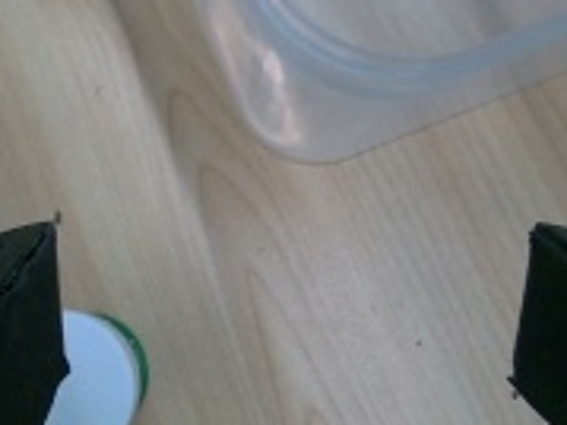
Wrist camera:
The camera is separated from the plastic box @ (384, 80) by 5.7 in.
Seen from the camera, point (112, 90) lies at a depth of 9.2 in.
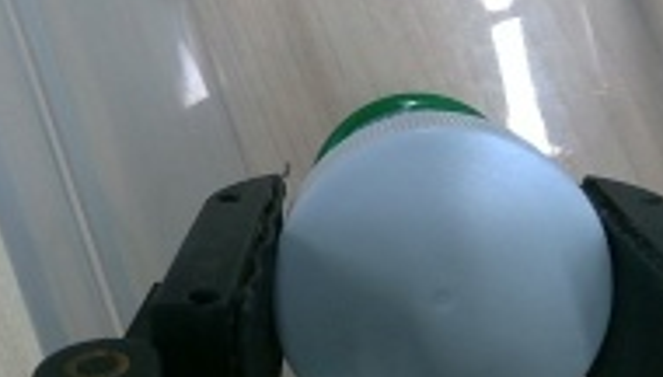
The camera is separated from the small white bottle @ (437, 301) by 3.3 in.
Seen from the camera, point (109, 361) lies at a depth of 2.8 in.
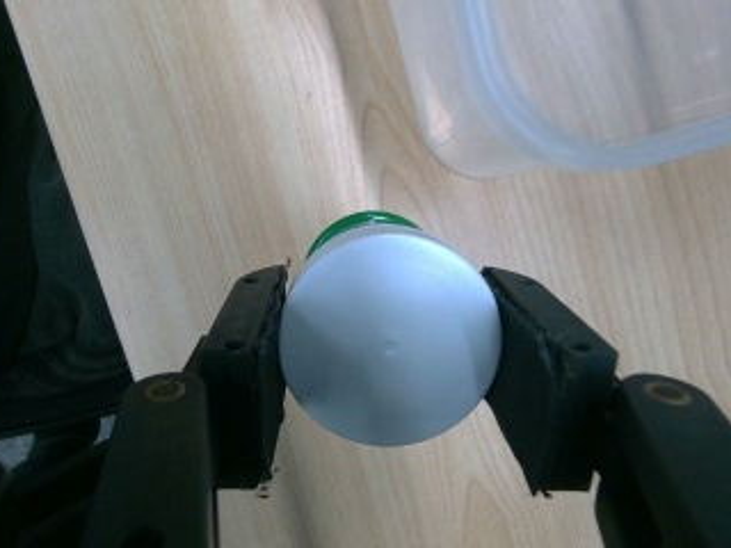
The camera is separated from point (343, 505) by 9.0 in.
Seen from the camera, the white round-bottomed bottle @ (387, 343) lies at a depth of 3.3 in.
